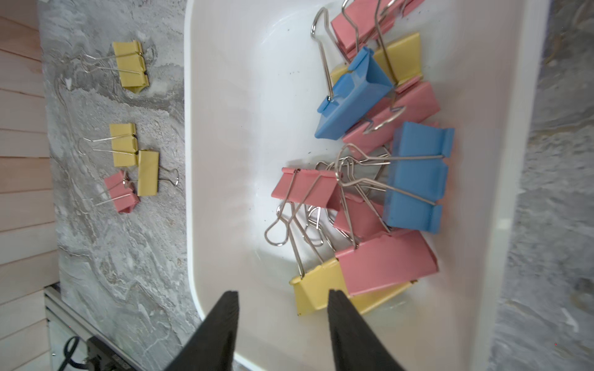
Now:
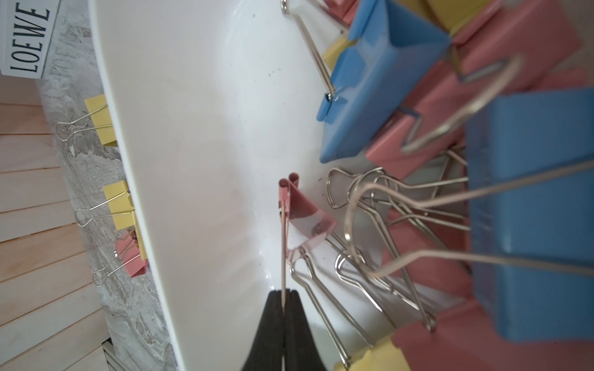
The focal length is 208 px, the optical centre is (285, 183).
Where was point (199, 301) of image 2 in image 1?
[209, 216]
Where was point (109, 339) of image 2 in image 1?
[55, 283]
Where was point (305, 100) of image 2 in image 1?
[311, 97]
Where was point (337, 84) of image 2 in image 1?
[335, 92]
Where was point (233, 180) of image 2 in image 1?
[246, 140]
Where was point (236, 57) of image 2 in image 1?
[268, 53]
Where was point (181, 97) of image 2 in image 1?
[228, 69]
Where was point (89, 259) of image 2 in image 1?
[55, 196]
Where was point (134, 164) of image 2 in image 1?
[192, 105]
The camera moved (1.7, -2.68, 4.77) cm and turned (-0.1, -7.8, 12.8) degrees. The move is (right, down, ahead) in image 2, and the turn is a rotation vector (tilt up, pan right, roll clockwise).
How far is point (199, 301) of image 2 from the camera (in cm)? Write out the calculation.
Same point in image 1: (209, 216)
Lens distortion: small, but non-square pixels can throw off triangulation
Depth ≈ 10.9 cm
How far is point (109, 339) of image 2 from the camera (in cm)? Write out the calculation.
Same point in image 1: (55, 283)
Lens distortion: small, but non-square pixels can throw off triangulation
Depth ≈ 46.6 cm
